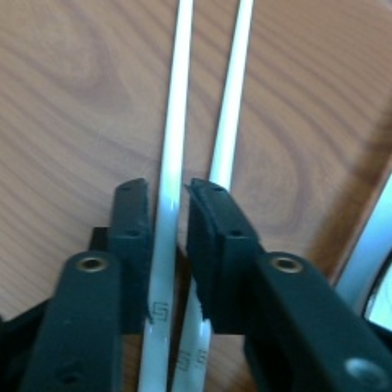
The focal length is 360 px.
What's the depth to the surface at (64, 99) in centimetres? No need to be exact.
12 centimeters
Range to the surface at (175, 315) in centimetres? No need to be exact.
9 centimeters
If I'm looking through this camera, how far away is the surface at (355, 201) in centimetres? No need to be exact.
14 centimeters
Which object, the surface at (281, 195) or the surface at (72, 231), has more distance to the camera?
The surface at (281, 195)
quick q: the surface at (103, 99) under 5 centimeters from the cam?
No
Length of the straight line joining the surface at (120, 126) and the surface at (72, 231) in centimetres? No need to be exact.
4 centimeters
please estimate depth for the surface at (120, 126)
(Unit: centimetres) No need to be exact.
12 centimeters
